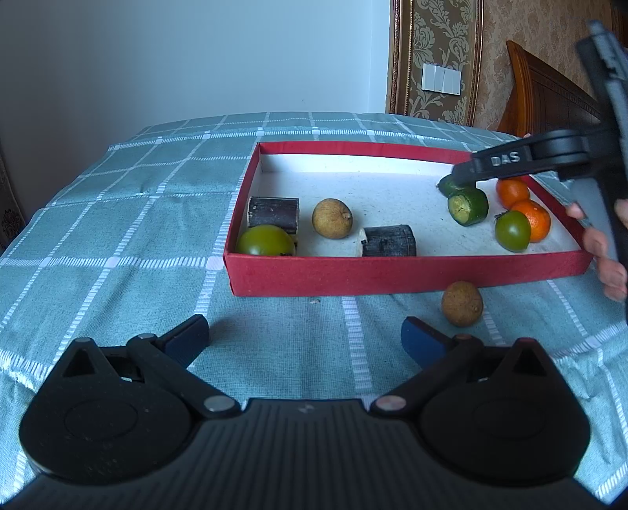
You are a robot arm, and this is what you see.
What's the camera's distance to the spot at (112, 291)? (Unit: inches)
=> About 6.8 in
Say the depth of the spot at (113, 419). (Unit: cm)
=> About 4.5 cm
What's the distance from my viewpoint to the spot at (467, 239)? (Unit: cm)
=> About 22.2 cm
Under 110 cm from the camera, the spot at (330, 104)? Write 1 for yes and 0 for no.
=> 1
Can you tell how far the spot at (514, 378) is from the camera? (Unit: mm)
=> About 59 mm
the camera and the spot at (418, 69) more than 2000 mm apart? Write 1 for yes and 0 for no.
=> 0
